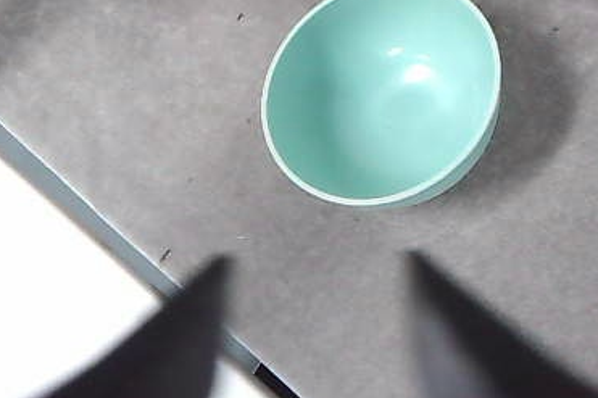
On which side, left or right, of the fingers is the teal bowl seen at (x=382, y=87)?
I'd say right.

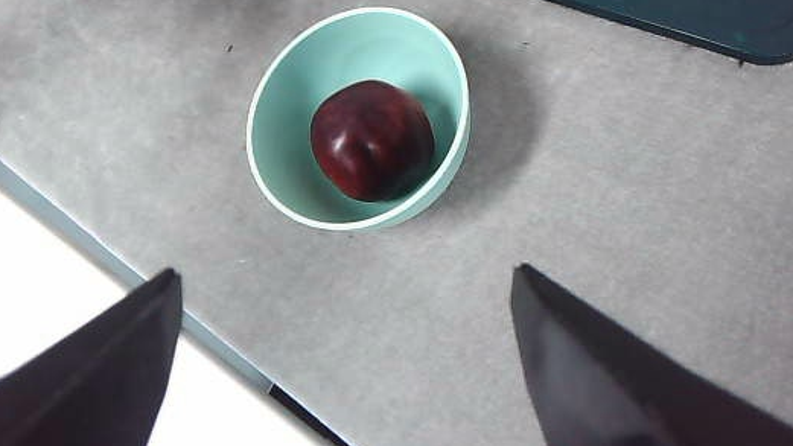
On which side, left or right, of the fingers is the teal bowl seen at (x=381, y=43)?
I'd say right.

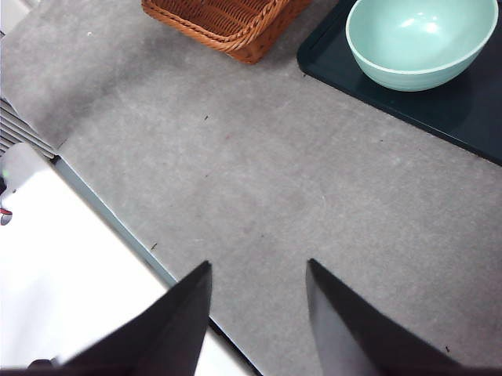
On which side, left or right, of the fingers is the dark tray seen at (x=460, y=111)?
I'd say right.

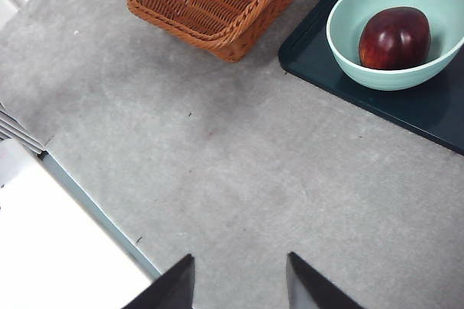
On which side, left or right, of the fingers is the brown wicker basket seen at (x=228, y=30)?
I'd say left.

